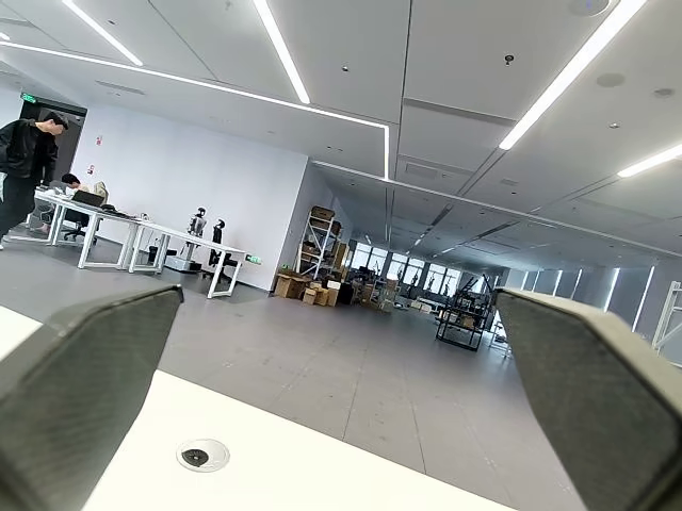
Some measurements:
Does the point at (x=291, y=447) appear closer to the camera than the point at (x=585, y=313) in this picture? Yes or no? no
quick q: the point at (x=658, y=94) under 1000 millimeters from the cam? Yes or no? no
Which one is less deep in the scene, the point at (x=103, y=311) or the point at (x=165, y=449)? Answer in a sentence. Between the point at (x=103, y=311) and the point at (x=165, y=449), the one that comes first in depth is the point at (x=103, y=311).
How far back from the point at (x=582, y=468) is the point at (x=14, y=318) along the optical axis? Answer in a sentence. How much farther the point at (x=14, y=318) is than the point at (x=582, y=468) from the camera: 488 millimeters.
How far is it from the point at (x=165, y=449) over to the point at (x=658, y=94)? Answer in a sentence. The distance of the point at (x=165, y=449) from the point at (x=658, y=94) is about 3102 millimeters.
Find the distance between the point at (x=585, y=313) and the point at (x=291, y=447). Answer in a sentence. The distance separating the point at (x=585, y=313) and the point at (x=291, y=447) is roughly 444 millimeters.
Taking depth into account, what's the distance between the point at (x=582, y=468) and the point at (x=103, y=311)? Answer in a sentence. The point at (x=103, y=311) lies at a distance from the point at (x=582, y=468) of about 94 millimeters.
